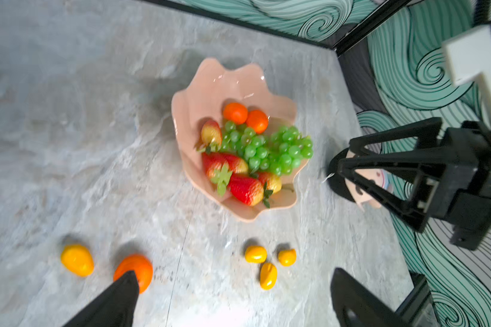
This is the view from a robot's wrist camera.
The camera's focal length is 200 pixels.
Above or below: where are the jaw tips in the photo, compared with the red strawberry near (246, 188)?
below
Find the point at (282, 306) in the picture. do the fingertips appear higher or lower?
higher
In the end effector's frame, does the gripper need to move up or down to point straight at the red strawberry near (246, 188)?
down
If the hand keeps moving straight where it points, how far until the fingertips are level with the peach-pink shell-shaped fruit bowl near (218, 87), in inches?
12 in
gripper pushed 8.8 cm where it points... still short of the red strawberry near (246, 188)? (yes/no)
yes
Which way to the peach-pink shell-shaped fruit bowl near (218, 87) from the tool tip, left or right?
left
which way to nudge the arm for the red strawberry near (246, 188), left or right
right
